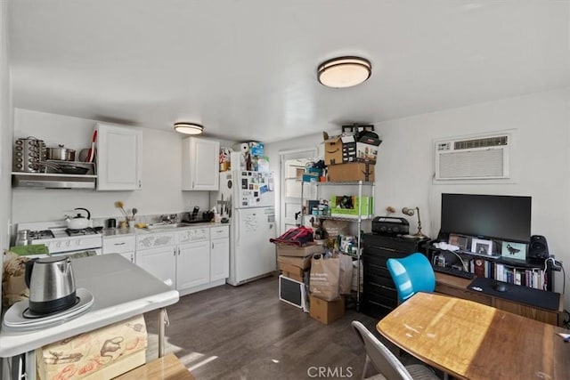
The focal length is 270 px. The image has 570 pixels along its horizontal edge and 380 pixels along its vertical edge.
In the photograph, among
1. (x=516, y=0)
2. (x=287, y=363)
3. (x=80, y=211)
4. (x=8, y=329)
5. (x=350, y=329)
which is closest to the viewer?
(x=8, y=329)

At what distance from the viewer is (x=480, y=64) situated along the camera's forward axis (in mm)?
1864

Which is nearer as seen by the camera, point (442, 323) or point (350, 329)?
point (442, 323)

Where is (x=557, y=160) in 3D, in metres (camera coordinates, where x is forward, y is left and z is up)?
(2.25, -2.28, 0.25)

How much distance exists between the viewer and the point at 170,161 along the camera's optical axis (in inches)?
164

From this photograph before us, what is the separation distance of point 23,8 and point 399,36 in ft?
6.37

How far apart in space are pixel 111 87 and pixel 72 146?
1.52m

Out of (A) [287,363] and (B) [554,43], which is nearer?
(B) [554,43]

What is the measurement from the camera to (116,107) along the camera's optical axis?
9.47 feet

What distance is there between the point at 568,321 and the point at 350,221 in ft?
6.67

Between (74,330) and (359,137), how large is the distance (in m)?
2.98

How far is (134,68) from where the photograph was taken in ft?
6.50

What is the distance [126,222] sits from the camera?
3.66m

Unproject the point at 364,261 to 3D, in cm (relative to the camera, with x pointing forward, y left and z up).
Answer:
(311, -92, -82)

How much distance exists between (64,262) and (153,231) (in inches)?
100

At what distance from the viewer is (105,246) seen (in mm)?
3025

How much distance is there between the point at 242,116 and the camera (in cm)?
320

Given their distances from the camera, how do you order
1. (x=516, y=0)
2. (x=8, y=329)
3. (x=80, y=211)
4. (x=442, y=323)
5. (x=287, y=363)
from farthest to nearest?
(x=80, y=211)
(x=287, y=363)
(x=442, y=323)
(x=516, y=0)
(x=8, y=329)

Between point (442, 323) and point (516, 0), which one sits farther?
point (442, 323)

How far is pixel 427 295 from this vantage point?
1.89 metres

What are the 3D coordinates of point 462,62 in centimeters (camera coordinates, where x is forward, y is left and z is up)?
(184, -121, 87)

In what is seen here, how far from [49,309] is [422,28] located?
2.13m

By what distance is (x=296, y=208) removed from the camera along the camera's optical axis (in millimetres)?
4516
